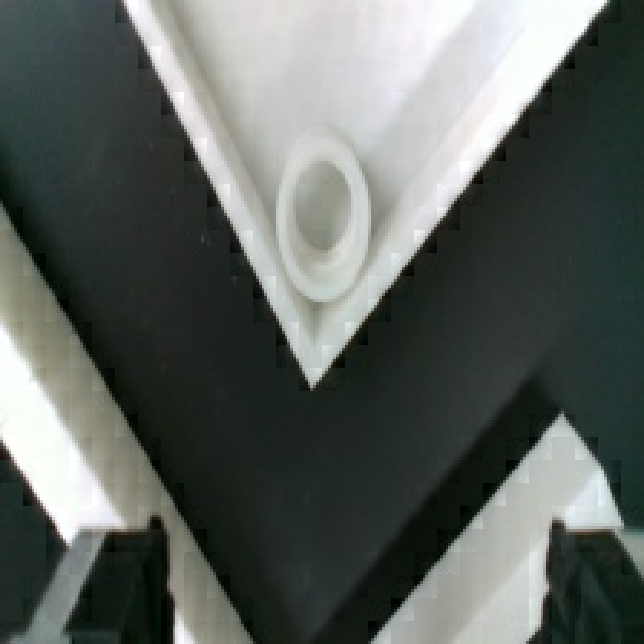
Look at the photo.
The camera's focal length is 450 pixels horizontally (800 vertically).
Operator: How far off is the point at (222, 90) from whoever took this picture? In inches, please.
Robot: Roughly 6.3 inches.
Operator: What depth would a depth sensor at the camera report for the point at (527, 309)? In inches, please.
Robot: Roughly 7.3 inches.
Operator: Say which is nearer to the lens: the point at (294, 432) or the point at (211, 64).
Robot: The point at (211, 64).
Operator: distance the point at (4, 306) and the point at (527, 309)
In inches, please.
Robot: Roughly 7.8 inches.
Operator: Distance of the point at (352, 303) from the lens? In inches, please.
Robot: Roughly 5.9 inches.
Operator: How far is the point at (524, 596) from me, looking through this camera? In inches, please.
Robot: Roughly 7.3 inches.
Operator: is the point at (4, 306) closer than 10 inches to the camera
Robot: Yes.
